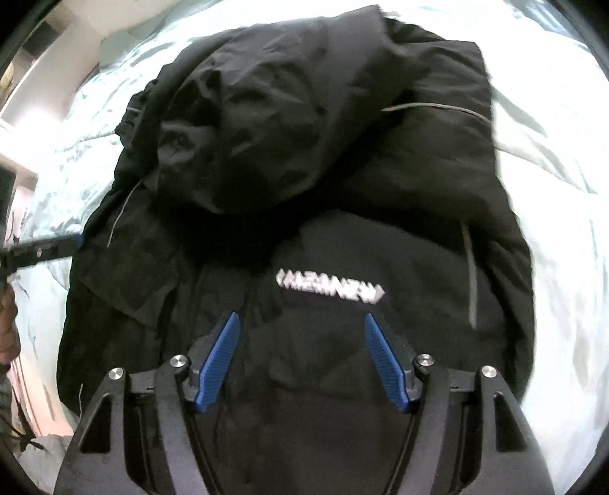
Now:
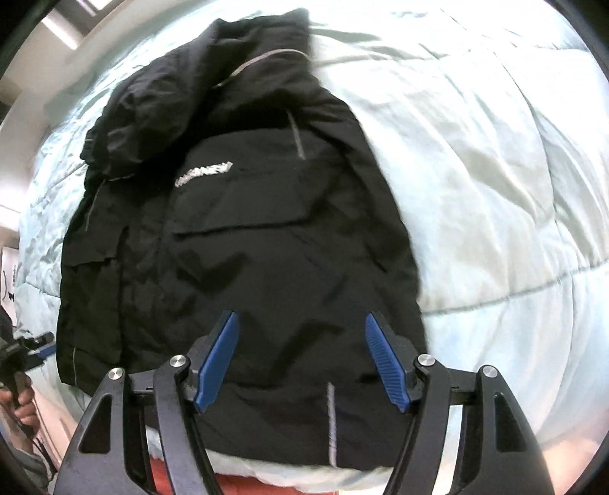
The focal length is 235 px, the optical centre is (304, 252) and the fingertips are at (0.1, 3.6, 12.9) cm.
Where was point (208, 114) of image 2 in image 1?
[355, 171]
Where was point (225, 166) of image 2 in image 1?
[372, 293]
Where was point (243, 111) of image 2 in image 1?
[414, 202]
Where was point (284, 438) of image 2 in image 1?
out of view
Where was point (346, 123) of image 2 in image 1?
[528, 297]
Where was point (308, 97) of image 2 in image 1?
[501, 226]
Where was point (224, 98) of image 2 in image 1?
[389, 155]
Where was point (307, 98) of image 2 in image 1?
[499, 227]
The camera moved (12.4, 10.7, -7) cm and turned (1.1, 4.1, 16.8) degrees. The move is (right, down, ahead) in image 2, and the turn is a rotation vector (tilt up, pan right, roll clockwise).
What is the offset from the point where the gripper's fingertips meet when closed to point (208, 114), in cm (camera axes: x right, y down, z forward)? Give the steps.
In image 1: (355, 171)
Lens distortion: too large to triangulate
Estimated depth ≈ 23.2 cm
Right of the camera ≈ -11.6 cm
Down from the camera ≈ -16.7 cm
From the fingertips = (right, down, depth) - fingertips = (-11.6, -16.7, 23.2) - (0.1, 3.6, 12.9) = (-11.7, -20.3, 10.3) cm
Between the fingers? no
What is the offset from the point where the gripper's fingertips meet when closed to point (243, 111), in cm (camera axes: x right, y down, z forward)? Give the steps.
In image 1: (414, 202)
Lens distortion: too large to triangulate
Estimated depth ≈ 22.4 cm
Right of the camera ≈ -6.8 cm
Down from the camera ≈ -15.8 cm
From the fingertips = (right, down, depth) - fingertips = (-6.8, -15.8, 22.4) - (0.1, 3.6, 12.9) = (-6.9, -19.4, 9.5) cm
Between the fingers? no
